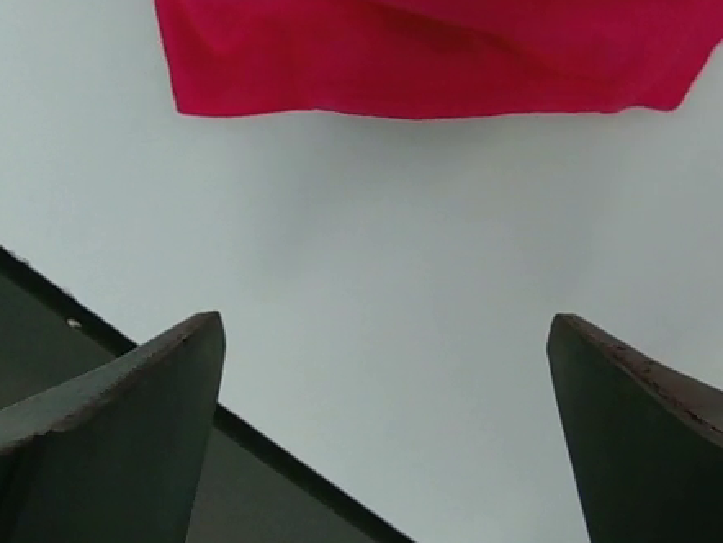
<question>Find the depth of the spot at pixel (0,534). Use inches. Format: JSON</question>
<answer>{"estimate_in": 3}</answer>
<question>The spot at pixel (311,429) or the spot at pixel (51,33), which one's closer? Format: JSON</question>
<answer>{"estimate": "spot at pixel (51,33)"}</answer>
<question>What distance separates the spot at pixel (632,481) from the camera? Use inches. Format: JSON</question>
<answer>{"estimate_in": 4}</answer>
